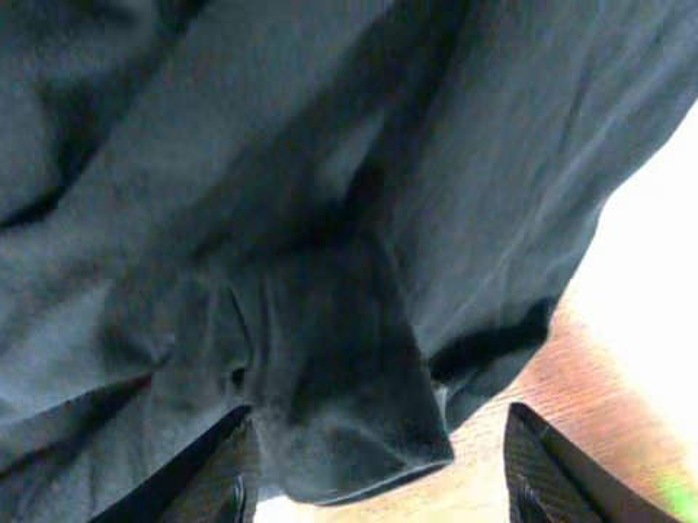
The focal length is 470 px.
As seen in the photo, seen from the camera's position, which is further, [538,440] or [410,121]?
[410,121]

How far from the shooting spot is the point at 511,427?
89 millimetres

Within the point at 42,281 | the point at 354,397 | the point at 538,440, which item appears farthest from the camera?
the point at 42,281

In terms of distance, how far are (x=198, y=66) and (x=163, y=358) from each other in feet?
0.26

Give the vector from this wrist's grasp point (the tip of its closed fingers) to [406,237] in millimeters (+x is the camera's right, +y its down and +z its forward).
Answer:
(8, -40, 23)

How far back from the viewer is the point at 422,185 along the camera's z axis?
0.11 m

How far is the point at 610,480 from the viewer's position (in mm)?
61

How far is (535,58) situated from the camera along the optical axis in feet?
0.34

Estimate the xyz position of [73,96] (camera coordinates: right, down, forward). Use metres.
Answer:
(-0.063, -0.038, 0.114)

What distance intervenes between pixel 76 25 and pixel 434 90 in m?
0.08

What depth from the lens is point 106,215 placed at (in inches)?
4.87

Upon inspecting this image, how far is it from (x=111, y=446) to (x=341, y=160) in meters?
0.11

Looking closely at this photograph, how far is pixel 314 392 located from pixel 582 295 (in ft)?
0.36

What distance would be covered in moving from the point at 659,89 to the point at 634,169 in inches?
0.89

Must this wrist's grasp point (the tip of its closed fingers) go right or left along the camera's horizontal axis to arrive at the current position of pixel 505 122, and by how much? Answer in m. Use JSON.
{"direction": "right", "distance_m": 0.031}

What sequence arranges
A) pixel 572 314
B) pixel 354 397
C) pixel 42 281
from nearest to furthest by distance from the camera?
pixel 354 397 < pixel 42 281 < pixel 572 314

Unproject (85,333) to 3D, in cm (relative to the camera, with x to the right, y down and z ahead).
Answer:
(-7.3, 2.0, 13.6)

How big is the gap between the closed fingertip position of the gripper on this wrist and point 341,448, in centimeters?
1.4

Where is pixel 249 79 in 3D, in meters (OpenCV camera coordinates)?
(-0.023, -0.043, 0.112)

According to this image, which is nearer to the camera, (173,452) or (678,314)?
(173,452)

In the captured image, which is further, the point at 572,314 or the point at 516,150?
the point at 572,314

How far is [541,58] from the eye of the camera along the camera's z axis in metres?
0.10

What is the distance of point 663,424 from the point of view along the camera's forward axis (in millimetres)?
187

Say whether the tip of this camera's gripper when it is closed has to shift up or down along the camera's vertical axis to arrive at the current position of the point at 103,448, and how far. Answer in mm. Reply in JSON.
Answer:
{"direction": "down", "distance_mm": 21}

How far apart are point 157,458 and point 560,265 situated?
0.436 ft

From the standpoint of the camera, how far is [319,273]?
11.7 cm

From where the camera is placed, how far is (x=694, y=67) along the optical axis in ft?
0.38
